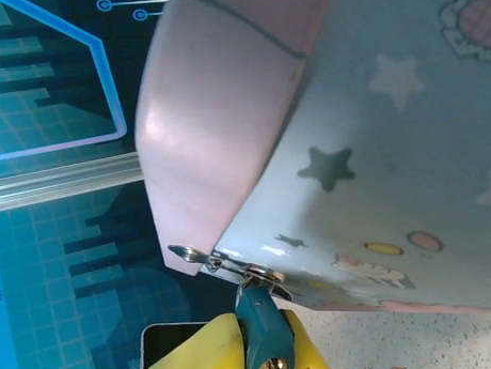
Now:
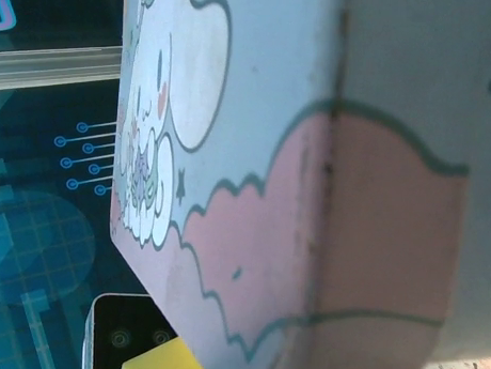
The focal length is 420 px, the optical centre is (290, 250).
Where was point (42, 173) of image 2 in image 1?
[145, 252]
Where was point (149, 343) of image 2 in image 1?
hidden
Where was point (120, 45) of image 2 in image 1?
hidden
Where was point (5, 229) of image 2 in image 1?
[116, 302]
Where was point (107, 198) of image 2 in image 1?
hidden
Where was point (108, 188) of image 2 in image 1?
hidden
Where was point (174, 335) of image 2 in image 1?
hidden
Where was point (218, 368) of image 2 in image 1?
moved
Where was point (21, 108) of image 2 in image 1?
[129, 199]
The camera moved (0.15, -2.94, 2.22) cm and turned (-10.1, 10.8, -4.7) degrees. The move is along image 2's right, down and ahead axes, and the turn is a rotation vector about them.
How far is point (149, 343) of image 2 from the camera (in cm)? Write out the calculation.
Same point in image 1: hidden, so can't triangulate
Depth by eye ≈ 18.5 cm
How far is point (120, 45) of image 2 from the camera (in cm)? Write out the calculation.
Same point in image 1: hidden, so can't triangulate
Depth by eye ≈ 71.2 cm
